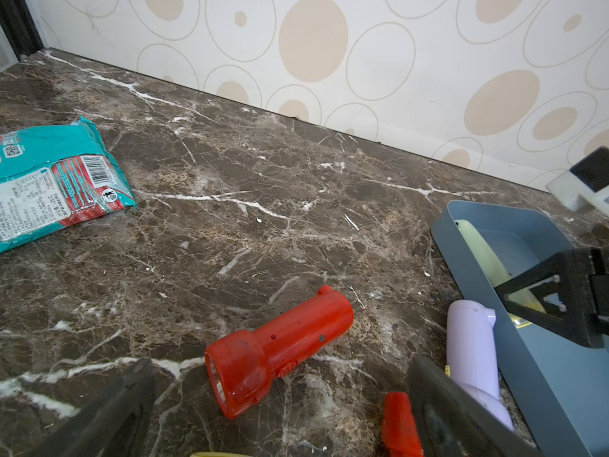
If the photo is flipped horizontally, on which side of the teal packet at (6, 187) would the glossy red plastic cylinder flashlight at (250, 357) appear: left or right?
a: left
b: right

a

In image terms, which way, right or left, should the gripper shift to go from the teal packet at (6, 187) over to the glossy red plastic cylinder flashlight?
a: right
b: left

a

